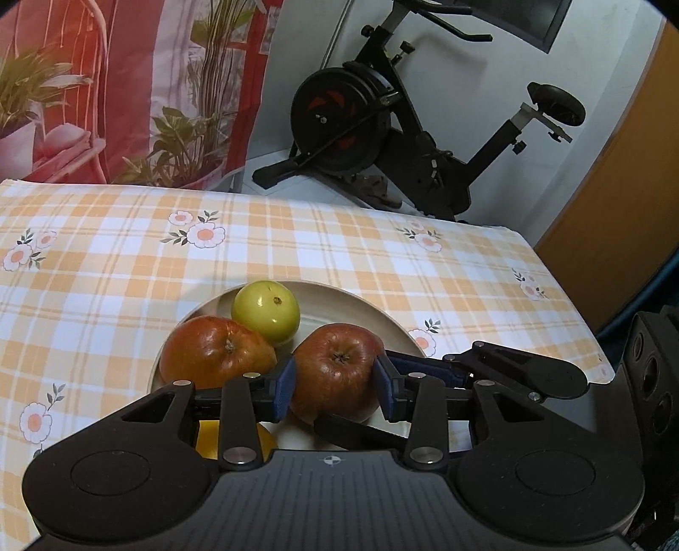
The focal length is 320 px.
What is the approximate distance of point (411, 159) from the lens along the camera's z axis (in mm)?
1097

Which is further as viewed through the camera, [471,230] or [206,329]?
[471,230]

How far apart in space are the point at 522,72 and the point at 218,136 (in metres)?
1.146

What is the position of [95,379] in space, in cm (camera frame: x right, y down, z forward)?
(-16.4, 6.4, 16.8)

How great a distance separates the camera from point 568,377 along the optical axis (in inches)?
5.87

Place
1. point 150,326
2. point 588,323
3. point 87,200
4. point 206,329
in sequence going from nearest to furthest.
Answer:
point 206,329 → point 150,326 → point 87,200 → point 588,323

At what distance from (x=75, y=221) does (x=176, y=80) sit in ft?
1.466

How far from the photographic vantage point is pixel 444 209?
1.123 metres

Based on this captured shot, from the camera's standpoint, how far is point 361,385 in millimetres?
148

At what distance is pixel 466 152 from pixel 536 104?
0.400m

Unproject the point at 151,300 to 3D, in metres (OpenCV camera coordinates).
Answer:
(-0.145, 0.011, 0.224)

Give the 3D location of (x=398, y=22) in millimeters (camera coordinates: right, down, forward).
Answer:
(238, -952, 823)

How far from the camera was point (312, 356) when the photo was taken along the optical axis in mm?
154

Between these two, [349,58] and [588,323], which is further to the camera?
[349,58]

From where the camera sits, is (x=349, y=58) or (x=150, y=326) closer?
(x=150, y=326)

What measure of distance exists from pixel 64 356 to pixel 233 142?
2.631ft

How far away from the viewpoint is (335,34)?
1.146m

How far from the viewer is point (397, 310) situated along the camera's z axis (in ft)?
0.972

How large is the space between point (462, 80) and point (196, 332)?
137.9 centimetres

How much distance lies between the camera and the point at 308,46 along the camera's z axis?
43.53 inches

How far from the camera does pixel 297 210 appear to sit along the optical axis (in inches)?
14.29

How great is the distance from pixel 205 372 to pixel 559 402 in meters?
0.190

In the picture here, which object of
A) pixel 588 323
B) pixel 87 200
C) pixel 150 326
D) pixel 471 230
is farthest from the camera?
pixel 588 323
